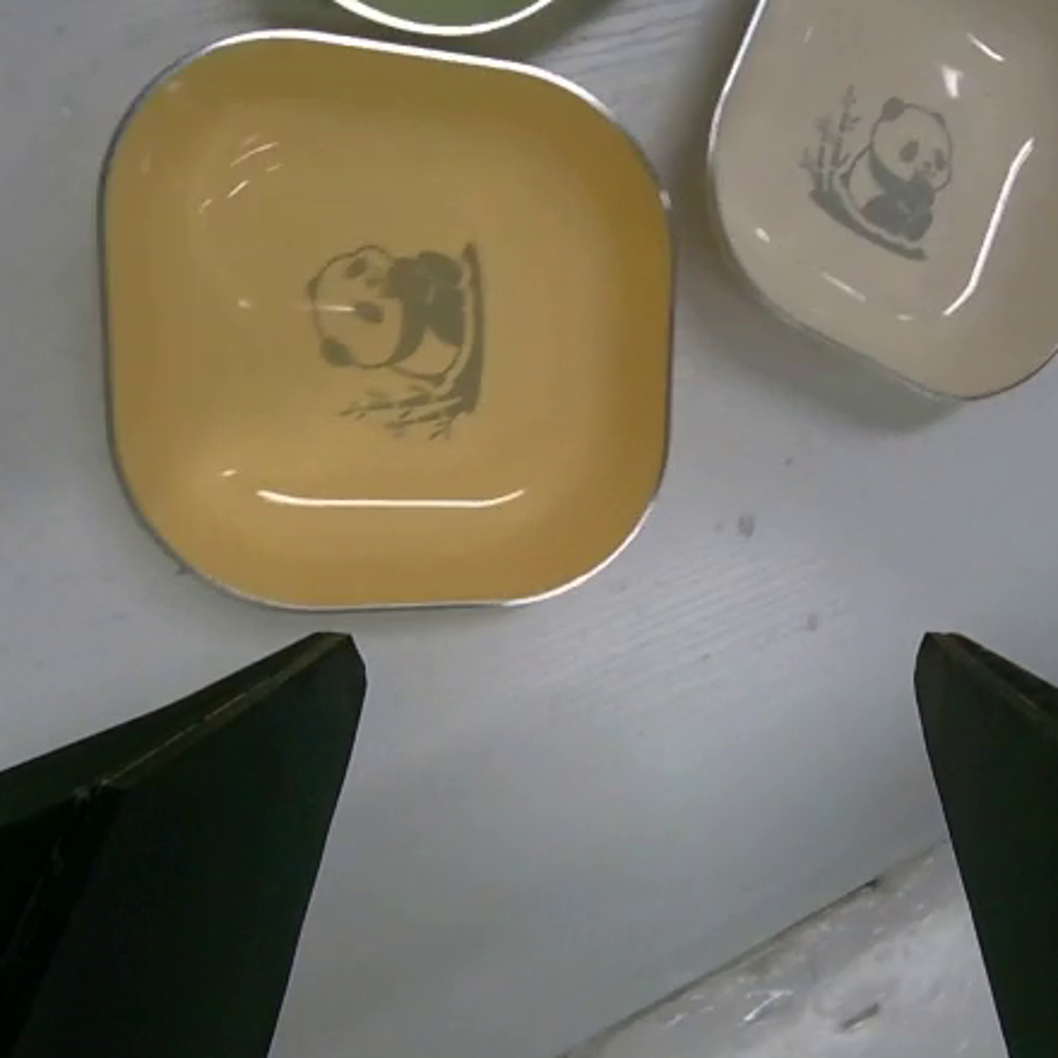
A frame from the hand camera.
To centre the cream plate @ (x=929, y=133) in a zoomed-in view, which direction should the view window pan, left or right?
Right.
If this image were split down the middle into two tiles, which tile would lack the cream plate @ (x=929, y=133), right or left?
Left.
